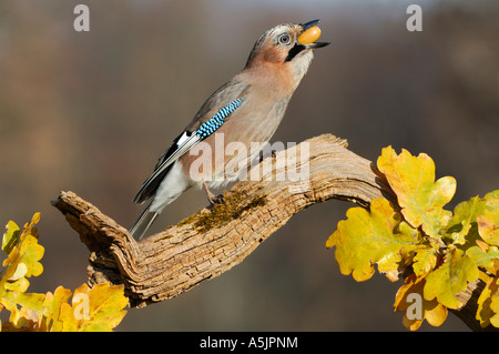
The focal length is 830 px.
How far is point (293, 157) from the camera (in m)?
0.971
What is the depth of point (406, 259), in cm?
82.0
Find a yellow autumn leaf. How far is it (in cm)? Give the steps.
Position in the image: (418, 189)
Endpoints: (388, 147), (444, 226)
Size in pixels = sqrt((444 - 388)^2 + (226 - 147)^2) = 97 px
Real size ≈ 9.8 cm
Distance = focal length * real size / size in pixels = 830 * 9.8 / 97 = 83.9 cm
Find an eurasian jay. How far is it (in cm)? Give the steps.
Position in the image: (232, 120)
Endpoints: (132, 233), (318, 20)
Size in pixels = sqrt((318 - 132)^2 + (233 - 20)^2) = 283 px
Real size ≈ 38.7 cm
Distance = focal length * real size / size in pixels = 830 * 38.7 / 283 = 113.5 cm
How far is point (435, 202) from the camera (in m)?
0.833
